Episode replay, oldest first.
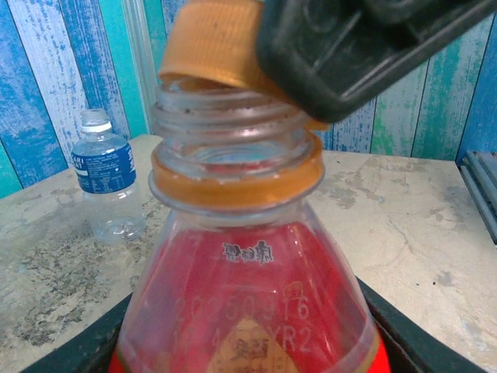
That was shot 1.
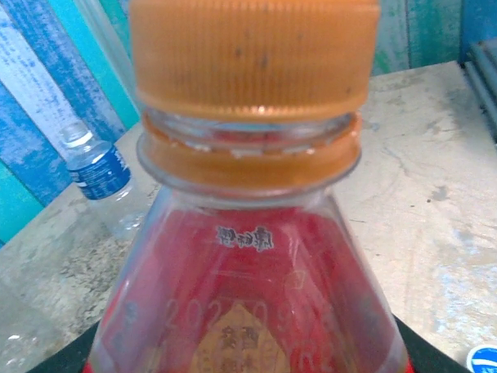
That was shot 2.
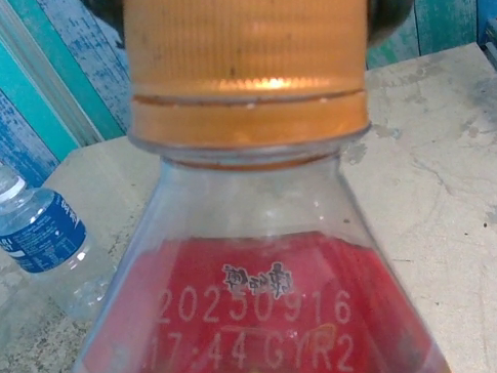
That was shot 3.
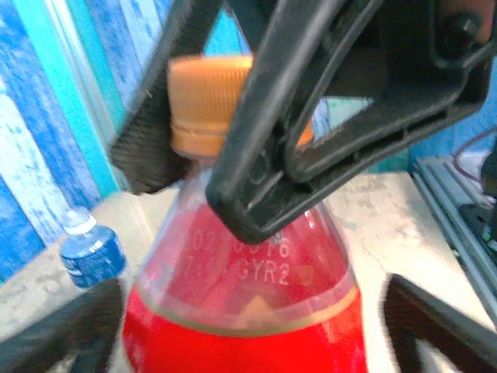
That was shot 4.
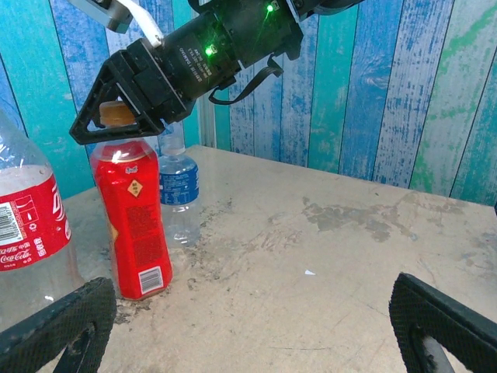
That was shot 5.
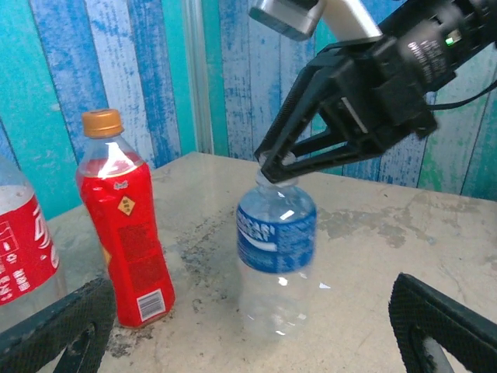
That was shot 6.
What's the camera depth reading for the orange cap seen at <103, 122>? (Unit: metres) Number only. 0.243
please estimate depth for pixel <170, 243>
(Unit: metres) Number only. 0.453
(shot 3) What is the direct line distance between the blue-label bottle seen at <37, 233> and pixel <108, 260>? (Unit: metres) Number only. 0.088
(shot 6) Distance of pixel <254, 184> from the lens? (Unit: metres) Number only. 0.640
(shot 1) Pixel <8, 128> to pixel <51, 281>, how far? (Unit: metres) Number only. 0.347
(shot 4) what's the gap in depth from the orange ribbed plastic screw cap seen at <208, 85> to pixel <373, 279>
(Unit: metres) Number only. 0.321
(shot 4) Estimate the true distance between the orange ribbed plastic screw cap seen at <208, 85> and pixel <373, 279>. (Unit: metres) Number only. 0.386
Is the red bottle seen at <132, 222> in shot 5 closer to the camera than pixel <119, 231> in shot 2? yes
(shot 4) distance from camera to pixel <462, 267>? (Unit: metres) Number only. 0.388
